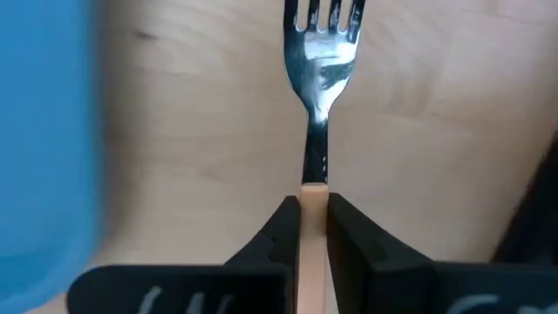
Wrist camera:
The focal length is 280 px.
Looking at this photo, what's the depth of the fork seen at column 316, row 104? The picture puts the fork seen at column 316, row 104 at a depth of 10.2 centimeters.
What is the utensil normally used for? Picking up and eating food
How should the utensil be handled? Grip it gently by the handle and keep the pointed end away from people.
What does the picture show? A fork with a shiny silver head and a tan handle lies on a light wooden surface between black gripper fingers, with a blurry blue object on the left.
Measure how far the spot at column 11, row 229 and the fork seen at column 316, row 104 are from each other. Taking depth into account, the spot at column 11, row 229 and the fork seen at column 316, row 104 are 16.2 centimeters apart.
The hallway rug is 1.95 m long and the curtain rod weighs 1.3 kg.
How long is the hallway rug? The hallway rug is 1.95 m long.
